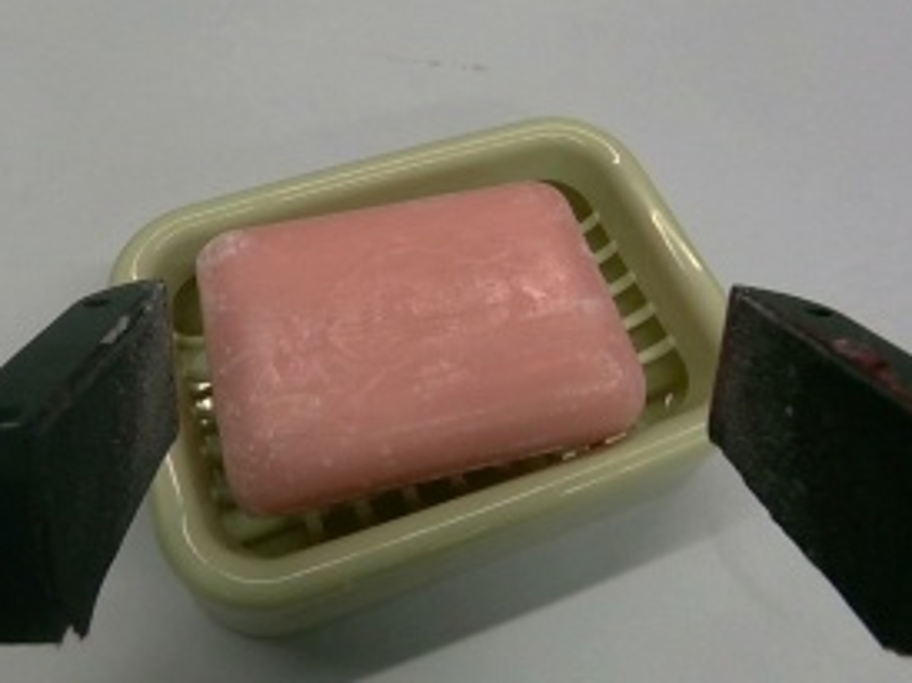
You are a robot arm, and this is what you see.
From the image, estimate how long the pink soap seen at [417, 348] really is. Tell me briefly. Maybe 73 mm.
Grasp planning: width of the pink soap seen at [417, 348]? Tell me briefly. I'd say 52 mm.
